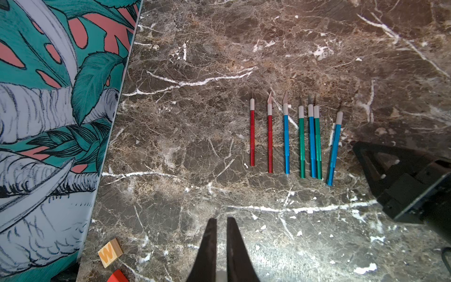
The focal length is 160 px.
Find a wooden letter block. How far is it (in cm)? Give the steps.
Location: (110, 252)
Opposite edges: (104, 245), (115, 259)
Apparent span = √((115 - 104)² + (259 - 245)²) = 18 px
True span ≈ 3.0 cm
Depth = focal length · true span / apparent span = 160 · 3.0 / 18 = 26.7 cm
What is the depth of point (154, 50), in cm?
35.6
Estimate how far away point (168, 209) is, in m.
0.288
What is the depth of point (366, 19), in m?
0.288
